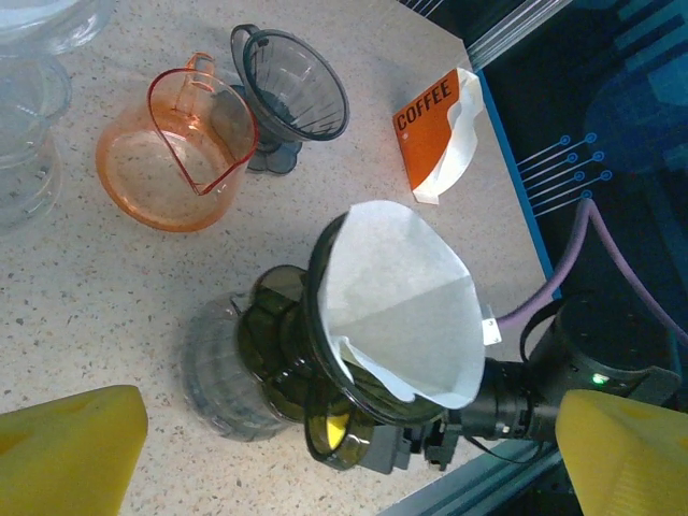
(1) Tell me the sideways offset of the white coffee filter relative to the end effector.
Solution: 2.7 centimetres to the right
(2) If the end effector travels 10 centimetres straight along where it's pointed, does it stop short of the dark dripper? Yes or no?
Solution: no
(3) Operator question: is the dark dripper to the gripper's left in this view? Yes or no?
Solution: yes
